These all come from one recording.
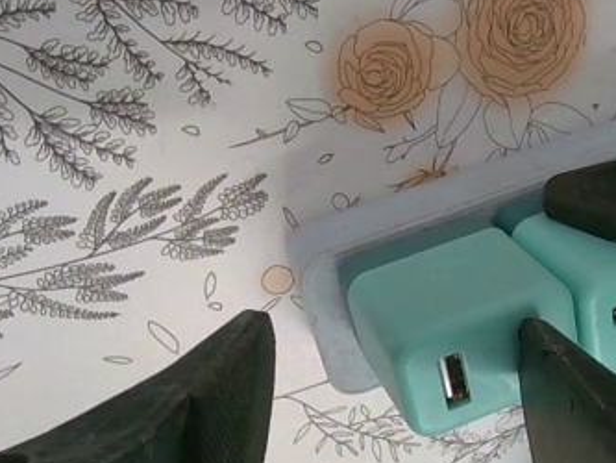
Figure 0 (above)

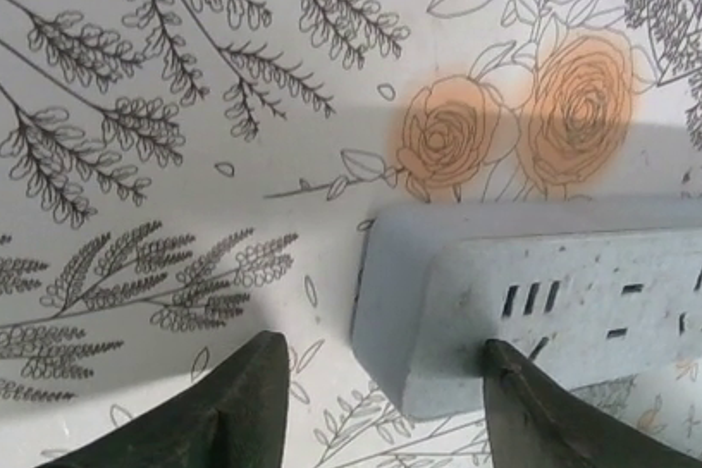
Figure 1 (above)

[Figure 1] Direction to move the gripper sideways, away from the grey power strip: left.
